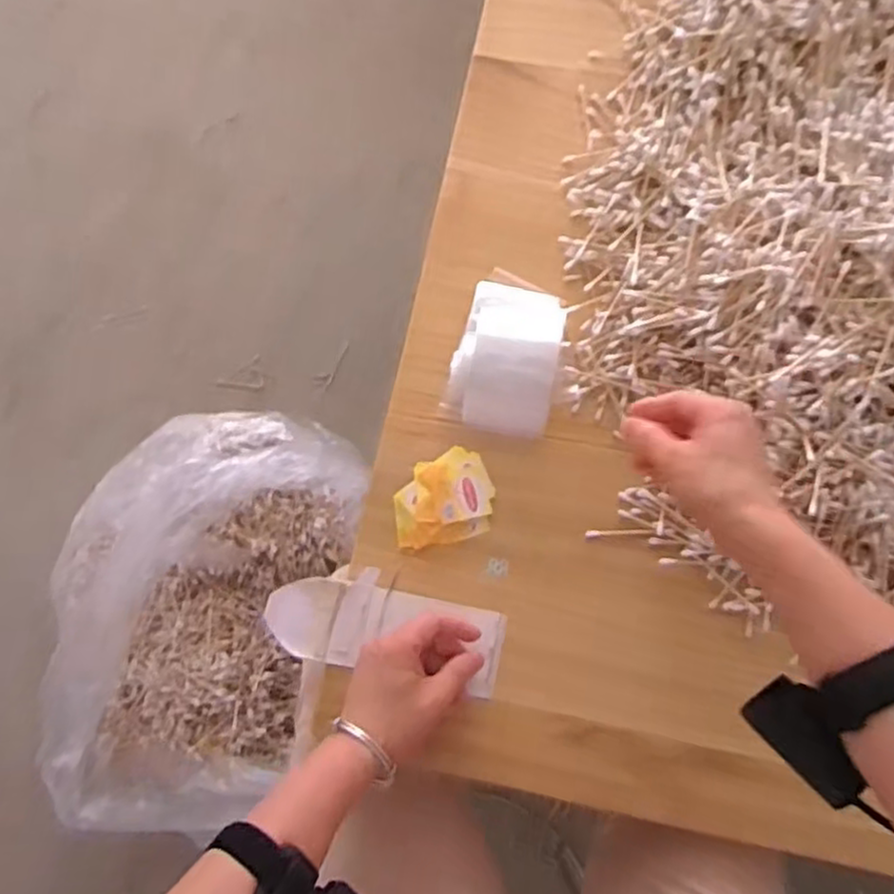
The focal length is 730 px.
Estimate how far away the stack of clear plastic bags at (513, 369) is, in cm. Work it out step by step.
Edges: (520, 288), (489, 431)
True span ≈ 11.5 cm
Span in the image = sqrt((520 - 489)^2 + (431 - 288)^2) = 146 px
Distance = focal length * true span / span in the image = 730 * 11.5 / 146 = 57.5 cm
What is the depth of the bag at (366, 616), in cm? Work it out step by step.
Edges: (269, 599), (501, 649)
True span ≈ 17.8 cm
Span in the image = sqrt((501 - 269)^2 + (649 - 599)^2) = 237 px
Distance = focal length * true span / span in the image = 730 * 17.8 / 237 = 54.8 cm
